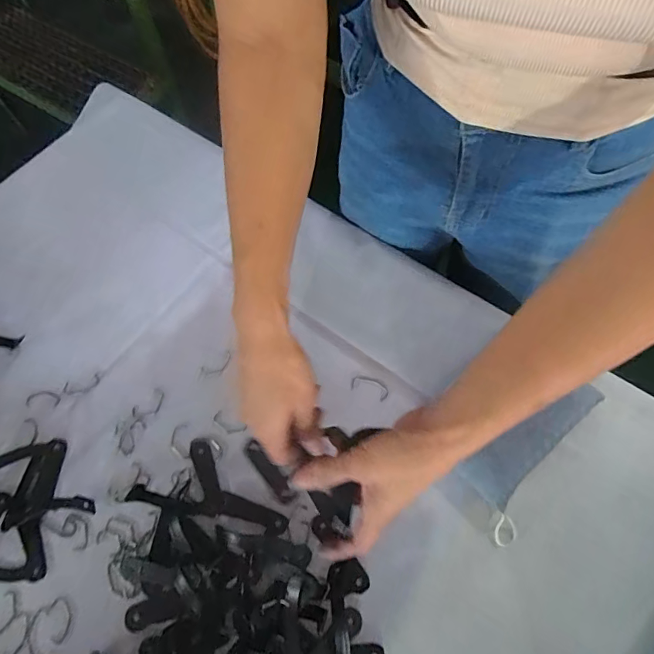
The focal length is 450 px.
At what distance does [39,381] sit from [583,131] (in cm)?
57.4

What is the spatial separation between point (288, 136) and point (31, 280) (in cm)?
43.0

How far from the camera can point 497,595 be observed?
16.25 inches

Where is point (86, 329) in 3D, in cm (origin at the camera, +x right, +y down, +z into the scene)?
(-28.7, 0.3, 52.2)

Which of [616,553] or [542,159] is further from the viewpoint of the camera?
[616,553]

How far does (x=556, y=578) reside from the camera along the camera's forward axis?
0.413 m

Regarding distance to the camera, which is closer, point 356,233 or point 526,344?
point 526,344

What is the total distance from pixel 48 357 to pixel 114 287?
0.111 m

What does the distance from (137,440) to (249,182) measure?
31.0cm

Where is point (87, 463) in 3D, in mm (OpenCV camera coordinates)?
(-248, 141, 457)

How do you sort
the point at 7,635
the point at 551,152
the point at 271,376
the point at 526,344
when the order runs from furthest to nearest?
the point at 7,635
the point at 551,152
the point at 271,376
the point at 526,344

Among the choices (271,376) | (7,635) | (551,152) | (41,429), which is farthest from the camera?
(41,429)

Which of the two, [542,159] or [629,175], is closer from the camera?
[542,159]

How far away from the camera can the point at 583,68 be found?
0.930 ft

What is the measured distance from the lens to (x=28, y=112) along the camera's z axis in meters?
1.446

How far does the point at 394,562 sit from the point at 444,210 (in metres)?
0.344

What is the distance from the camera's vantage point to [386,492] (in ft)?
1.013

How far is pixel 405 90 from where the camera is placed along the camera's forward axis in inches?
14.86

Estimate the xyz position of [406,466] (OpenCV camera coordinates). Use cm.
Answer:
(5.2, 9.2, 29.9)

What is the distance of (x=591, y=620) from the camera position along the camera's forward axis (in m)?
0.395

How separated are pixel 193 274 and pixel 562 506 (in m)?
0.471

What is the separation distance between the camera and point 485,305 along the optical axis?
523mm

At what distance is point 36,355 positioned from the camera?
50.3 cm
